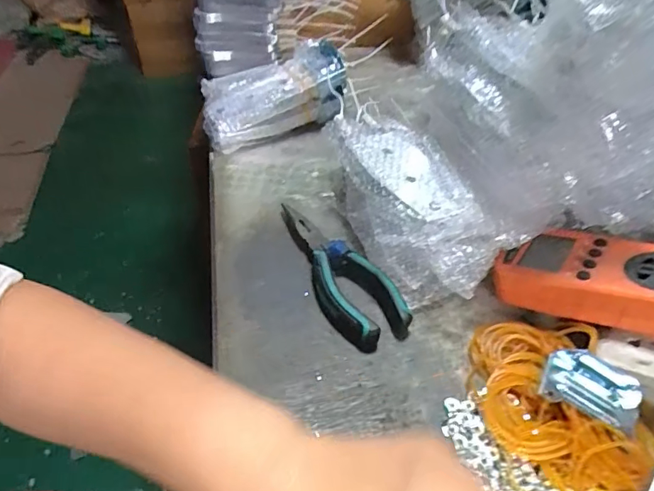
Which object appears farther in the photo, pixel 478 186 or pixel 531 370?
pixel 478 186

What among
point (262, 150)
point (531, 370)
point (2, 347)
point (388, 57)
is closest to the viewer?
point (2, 347)

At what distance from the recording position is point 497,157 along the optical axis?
362 millimetres

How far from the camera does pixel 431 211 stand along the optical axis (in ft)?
1.20

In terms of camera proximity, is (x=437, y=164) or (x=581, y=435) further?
(x=437, y=164)

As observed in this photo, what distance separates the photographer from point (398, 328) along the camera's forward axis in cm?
36.0

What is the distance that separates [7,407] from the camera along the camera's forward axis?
0.25m

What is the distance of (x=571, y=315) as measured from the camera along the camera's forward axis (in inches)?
13.79

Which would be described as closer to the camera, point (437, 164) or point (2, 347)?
point (2, 347)

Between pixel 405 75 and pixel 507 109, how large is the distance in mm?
339

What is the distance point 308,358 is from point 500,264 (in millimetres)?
162

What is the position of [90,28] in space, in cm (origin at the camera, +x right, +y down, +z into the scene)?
(-100.4, -91.8, 198.7)

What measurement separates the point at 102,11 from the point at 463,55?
2.24m

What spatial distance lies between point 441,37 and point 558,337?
0.26 metres

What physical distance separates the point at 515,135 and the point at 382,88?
1.009 ft

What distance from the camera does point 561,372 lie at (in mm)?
325

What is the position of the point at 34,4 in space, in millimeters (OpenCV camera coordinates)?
(-1285, -1059, 2040)

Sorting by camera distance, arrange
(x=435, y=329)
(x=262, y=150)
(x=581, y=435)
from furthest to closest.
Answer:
(x=262, y=150) > (x=435, y=329) > (x=581, y=435)

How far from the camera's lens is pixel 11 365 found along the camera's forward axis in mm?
243

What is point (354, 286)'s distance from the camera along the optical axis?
387mm

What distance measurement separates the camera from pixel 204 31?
570 mm

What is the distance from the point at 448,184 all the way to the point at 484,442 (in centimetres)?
18.8

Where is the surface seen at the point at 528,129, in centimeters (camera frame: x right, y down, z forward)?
(13.6, -7.9, 34.1)
